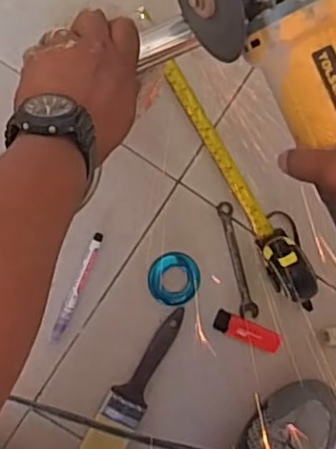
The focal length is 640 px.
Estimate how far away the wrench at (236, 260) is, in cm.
73.0
